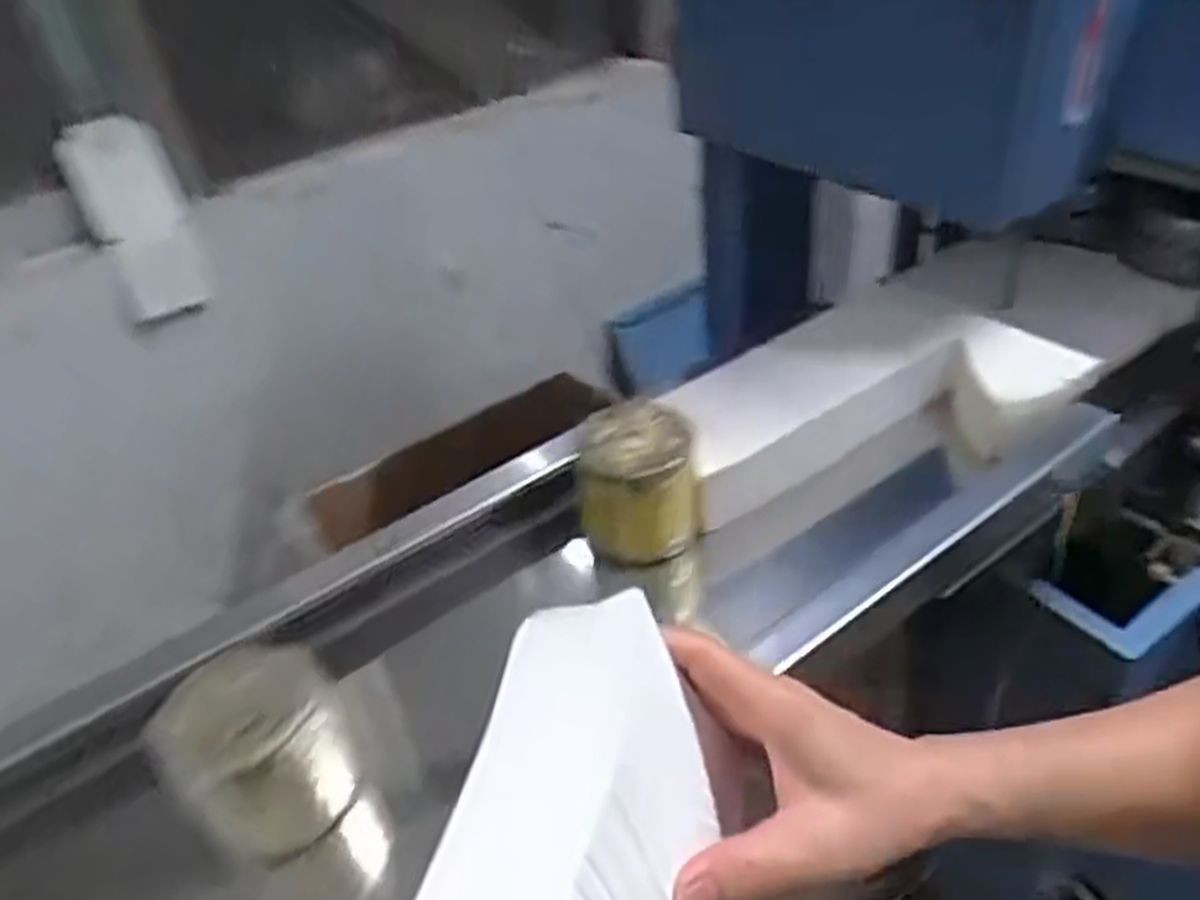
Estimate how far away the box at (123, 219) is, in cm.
138.4
